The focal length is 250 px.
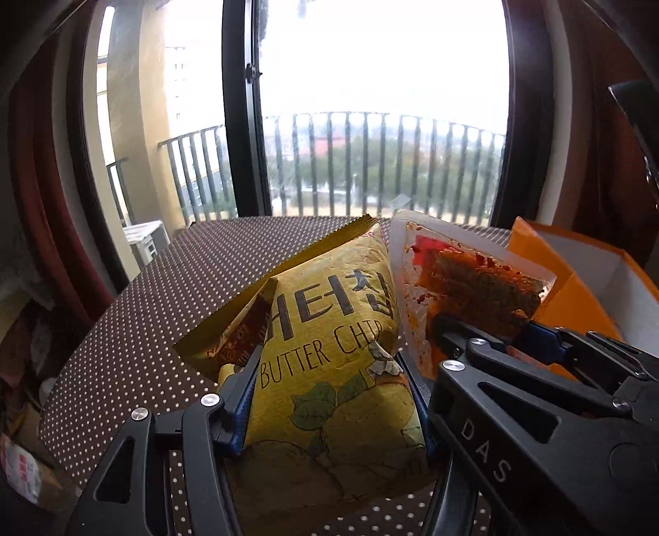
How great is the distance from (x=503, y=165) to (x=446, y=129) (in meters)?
0.186

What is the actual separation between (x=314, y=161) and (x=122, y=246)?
3.235 feet

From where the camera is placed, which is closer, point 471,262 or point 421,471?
point 421,471

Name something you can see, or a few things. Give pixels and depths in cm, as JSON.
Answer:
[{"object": "yellow butter chip bag", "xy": [330, 354], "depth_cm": 9.0}, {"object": "dotted tablecloth", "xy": [144, 313], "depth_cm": 28.5}]

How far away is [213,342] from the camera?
0.469 feet

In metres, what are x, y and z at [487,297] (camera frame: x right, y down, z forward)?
(0.080, 0.005, 0.117)

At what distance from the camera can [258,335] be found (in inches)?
5.40

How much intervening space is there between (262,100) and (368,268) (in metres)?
0.629

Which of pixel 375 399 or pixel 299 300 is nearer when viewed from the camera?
pixel 375 399

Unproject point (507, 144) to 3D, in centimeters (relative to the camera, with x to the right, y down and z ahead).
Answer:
(45.5, -37.8, 48.1)

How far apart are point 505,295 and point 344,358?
93mm

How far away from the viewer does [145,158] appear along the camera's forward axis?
147.3 cm

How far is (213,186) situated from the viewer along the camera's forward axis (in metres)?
1.883

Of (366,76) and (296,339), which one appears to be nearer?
(296,339)

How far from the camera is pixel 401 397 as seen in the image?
7.8 cm

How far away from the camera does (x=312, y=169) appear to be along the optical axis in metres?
0.627

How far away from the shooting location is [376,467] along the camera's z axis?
0.067 meters

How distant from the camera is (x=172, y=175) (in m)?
1.793
